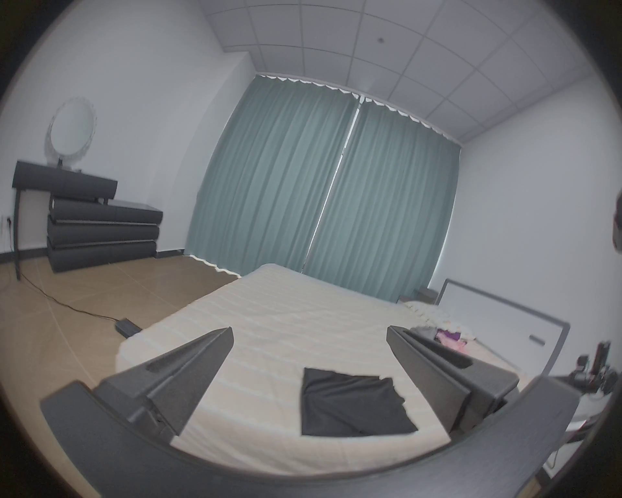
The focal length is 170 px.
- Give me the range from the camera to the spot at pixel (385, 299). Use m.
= 2.01
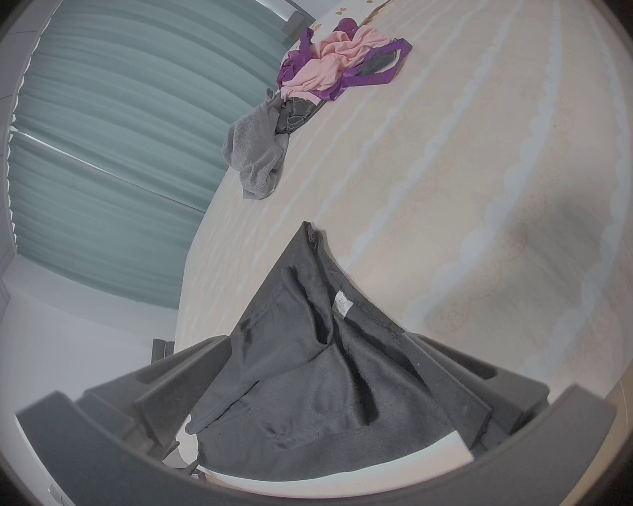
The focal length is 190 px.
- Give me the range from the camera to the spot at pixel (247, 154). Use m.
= 0.34
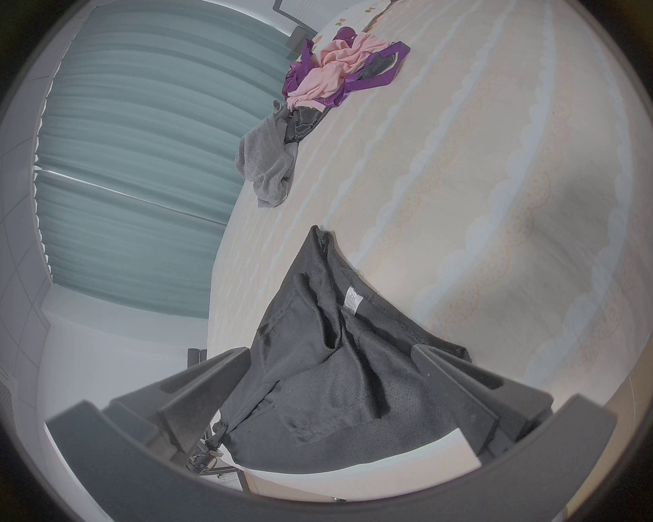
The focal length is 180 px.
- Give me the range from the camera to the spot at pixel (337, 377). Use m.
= 0.13
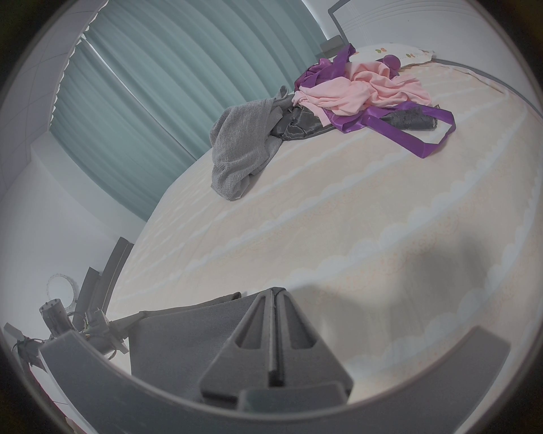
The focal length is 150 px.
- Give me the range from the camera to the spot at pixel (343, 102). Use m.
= 0.19
